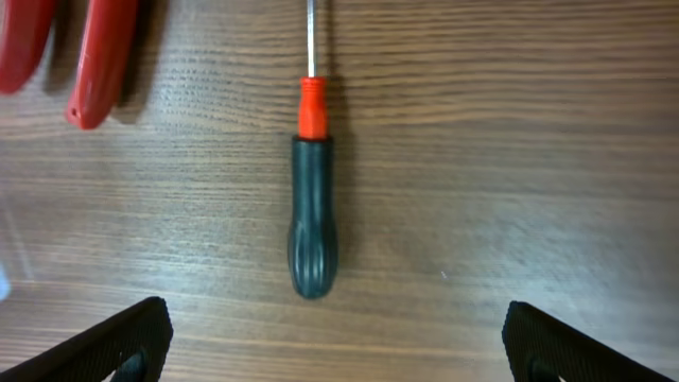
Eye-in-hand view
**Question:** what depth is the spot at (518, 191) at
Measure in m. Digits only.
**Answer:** 0.150

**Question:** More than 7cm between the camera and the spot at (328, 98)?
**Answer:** yes

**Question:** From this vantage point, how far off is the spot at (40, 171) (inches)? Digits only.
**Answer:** 6.8

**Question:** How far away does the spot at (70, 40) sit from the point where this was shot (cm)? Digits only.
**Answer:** 14.9

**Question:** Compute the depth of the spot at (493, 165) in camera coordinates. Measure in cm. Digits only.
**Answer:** 14.7

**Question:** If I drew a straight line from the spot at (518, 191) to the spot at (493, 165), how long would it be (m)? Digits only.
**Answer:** 0.017

